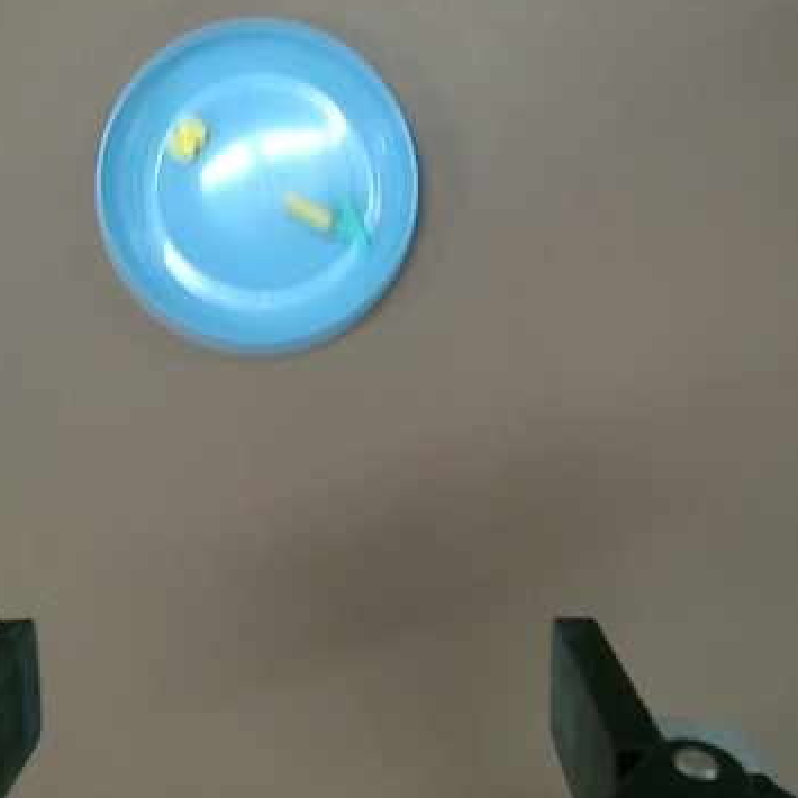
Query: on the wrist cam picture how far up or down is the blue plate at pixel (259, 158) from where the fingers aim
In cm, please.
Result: 12.2 centimeters up.
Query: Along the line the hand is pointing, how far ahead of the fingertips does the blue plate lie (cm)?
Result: Roughly 39.5 centimeters.
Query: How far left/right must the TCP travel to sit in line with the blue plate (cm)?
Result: 4.9 centimeters left.
